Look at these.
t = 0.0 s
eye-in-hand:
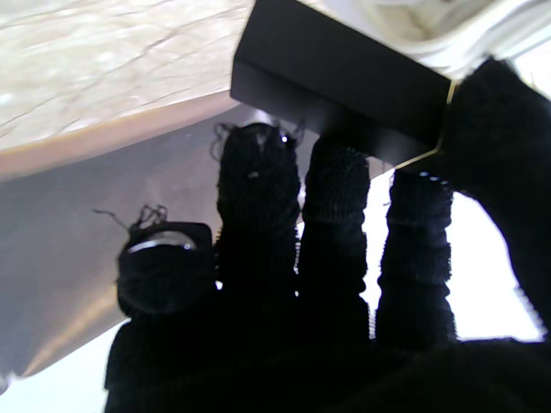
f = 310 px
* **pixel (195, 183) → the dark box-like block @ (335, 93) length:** 367 mm
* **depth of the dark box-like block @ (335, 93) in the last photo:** 80 mm
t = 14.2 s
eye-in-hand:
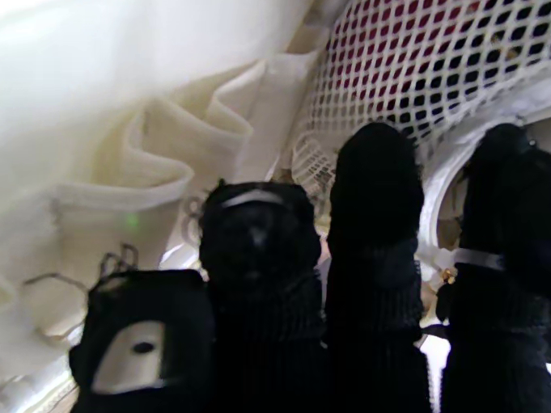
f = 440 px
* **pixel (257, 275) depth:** 80 mm
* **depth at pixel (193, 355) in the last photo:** 71 mm
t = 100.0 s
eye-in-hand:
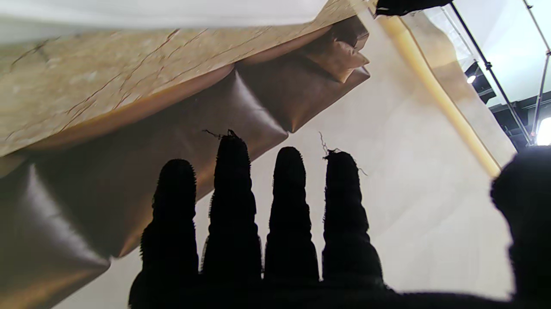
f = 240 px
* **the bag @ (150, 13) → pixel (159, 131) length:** 221 mm
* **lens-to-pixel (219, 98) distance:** 511 mm
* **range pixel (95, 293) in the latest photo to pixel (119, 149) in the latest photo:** 216 mm
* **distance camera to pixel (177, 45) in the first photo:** 270 mm
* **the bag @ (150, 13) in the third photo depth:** 266 mm
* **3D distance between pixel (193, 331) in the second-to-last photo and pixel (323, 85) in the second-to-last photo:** 81 mm
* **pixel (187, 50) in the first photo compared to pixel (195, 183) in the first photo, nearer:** Pixel (187, 50) in the first photo
